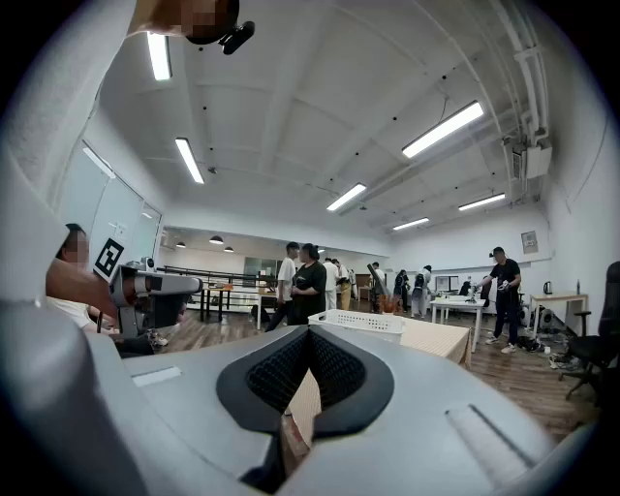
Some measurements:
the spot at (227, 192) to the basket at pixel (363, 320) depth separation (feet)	10.1
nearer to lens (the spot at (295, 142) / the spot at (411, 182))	spot at (295, 142)
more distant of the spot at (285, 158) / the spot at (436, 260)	spot at (436, 260)
